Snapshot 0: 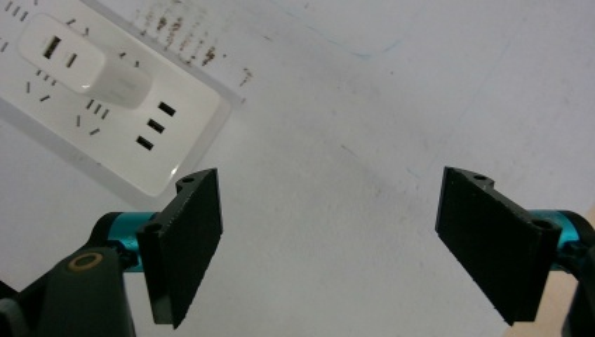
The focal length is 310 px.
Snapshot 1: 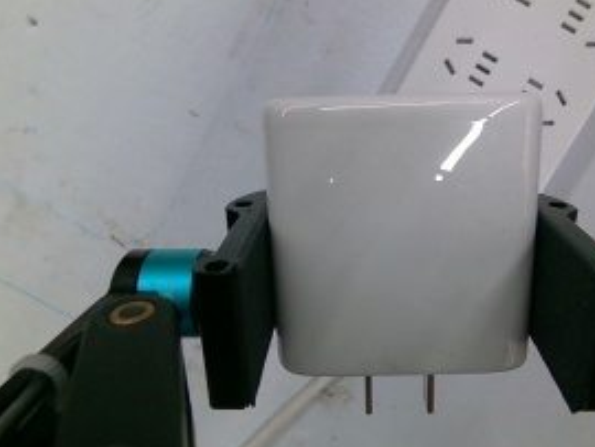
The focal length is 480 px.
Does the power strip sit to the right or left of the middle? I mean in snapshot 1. right
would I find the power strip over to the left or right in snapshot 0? left
